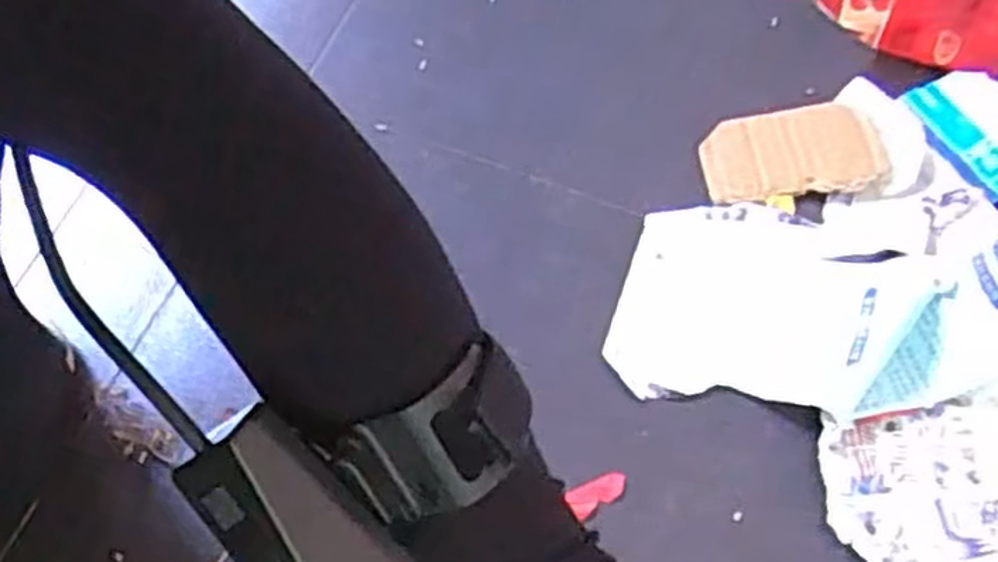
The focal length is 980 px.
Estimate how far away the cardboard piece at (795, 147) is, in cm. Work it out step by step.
Edges: (701, 173), (881, 142)
Real span ≈ 10.9 cm
Span in the image = √((881 - 701)² + (173 - 142)²) = 183 px
Depth = focal length · real span / span in the image = 980 · 10.9 / 183 = 58.4 cm
